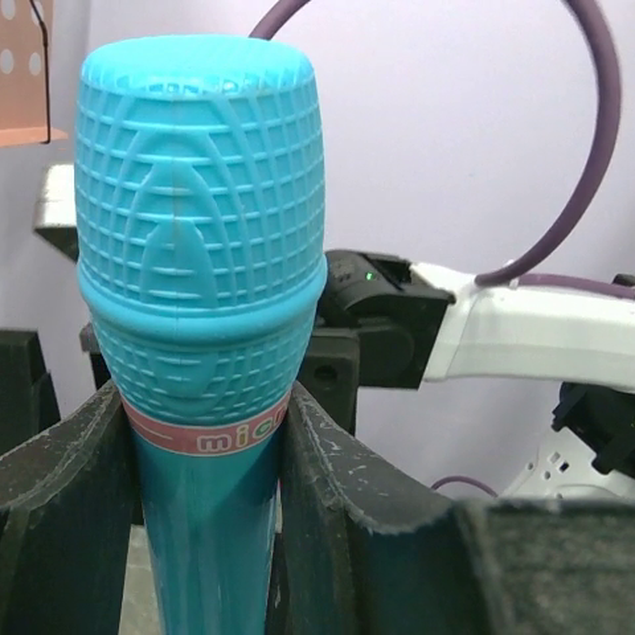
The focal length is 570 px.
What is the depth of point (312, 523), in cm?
8.6
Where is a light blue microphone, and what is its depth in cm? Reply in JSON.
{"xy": [201, 142], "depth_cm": 7.8}
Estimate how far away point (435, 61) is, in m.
0.59
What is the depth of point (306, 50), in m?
0.61
